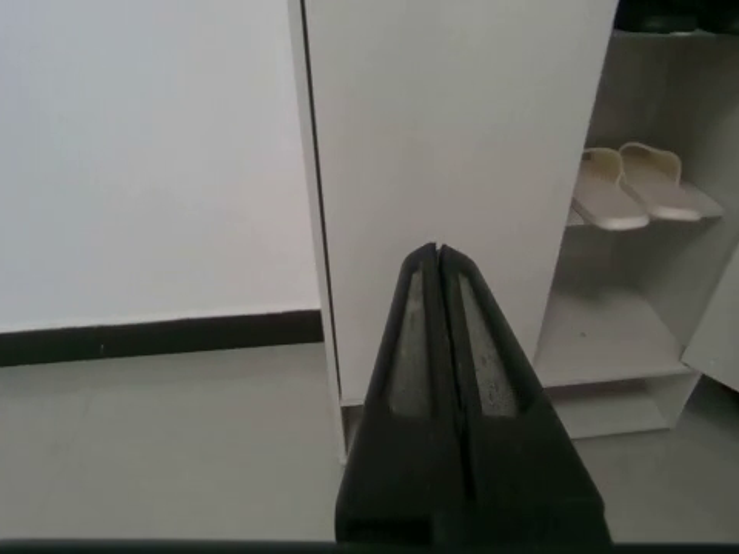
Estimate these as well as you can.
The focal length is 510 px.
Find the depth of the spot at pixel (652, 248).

733 mm

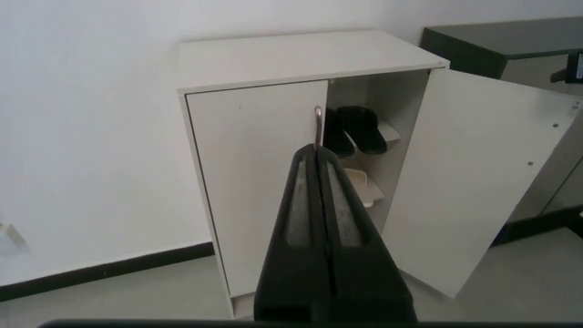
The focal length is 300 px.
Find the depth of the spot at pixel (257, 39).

665 mm

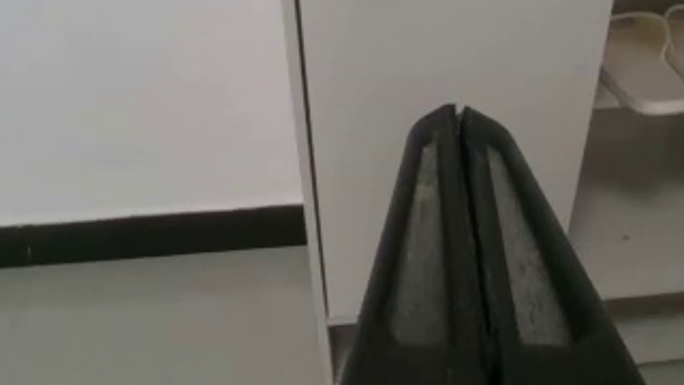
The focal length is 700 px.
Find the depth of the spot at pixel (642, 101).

614 mm

